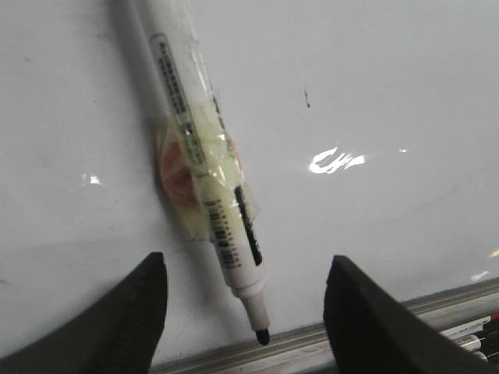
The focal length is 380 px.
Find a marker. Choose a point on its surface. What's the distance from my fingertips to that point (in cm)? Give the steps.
Where the fingertips would meet: at (248, 280), depth ~ 11.6 cm
Marker: at (192, 113), depth ~ 12.3 cm
Ahead = object depth - fingertip depth = 12.3 - 11.6 = 0.7 cm
Right of the fingertips ~ -1.8 cm
Down from the fingertips ~ -5.2 cm
Straight-line distance = sqrt(ahead**2 + right**2 + down**2) = sqrt(0.7**2 + (-1.8)**2 + (-5.2)**2) = 5.5 cm
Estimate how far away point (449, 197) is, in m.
0.21
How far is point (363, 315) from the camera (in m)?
0.09
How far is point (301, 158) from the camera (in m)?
0.16
